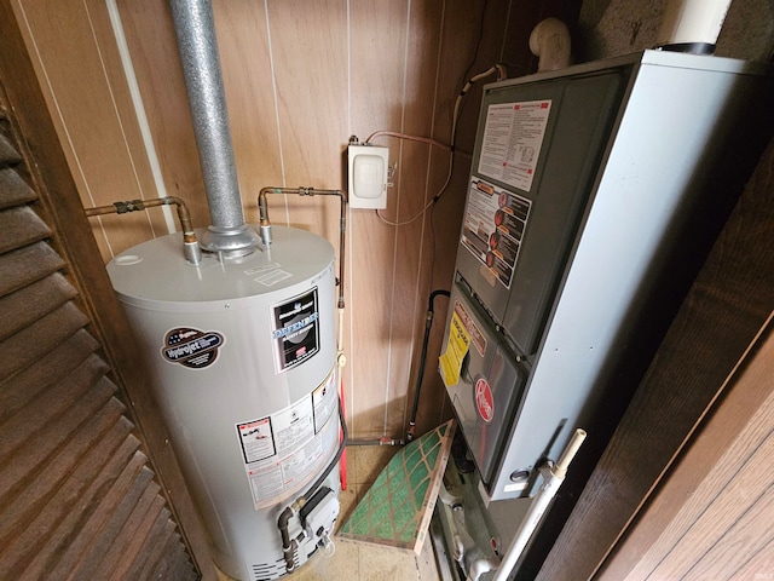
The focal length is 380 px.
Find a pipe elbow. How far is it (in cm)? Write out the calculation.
Position in the image: (550, 44)
Opposite edges: (549, 18), (553, 69)
Apparent size = √((553 − 549)² + (69 − 18)²) = 51 px
Real size ≈ 11.0 cm
Depth = focal length × real size / apparent size = 380 × 11.0 / 51 = 82.0 cm
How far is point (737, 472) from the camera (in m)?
0.620
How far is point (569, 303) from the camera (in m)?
0.627
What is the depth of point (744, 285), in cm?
54.0
